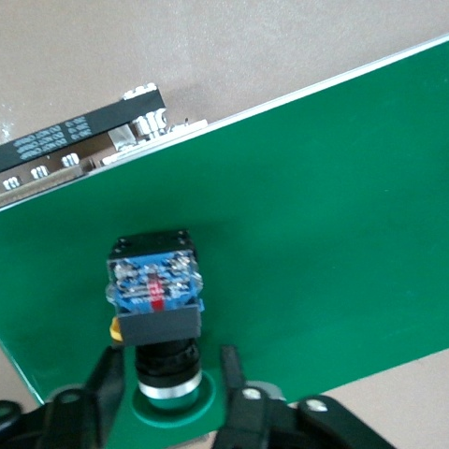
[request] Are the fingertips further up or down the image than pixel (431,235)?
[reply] Down.
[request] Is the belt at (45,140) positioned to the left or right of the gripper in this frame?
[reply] Left.
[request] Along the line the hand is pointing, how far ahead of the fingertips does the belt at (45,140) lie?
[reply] 1.0 centimetres.
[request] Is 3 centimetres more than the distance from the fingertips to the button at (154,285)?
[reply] No.
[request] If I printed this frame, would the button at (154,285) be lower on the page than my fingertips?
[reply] No.
